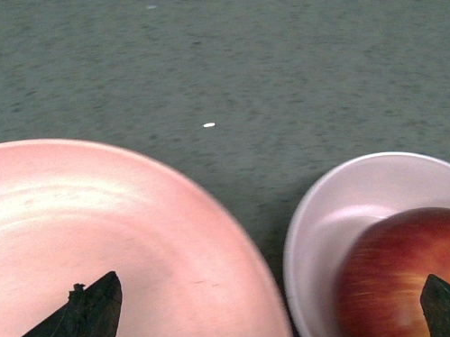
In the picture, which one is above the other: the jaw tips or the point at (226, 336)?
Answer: the jaw tips
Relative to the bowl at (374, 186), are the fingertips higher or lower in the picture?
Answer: lower
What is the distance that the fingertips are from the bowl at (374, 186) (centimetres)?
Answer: 12.0cm
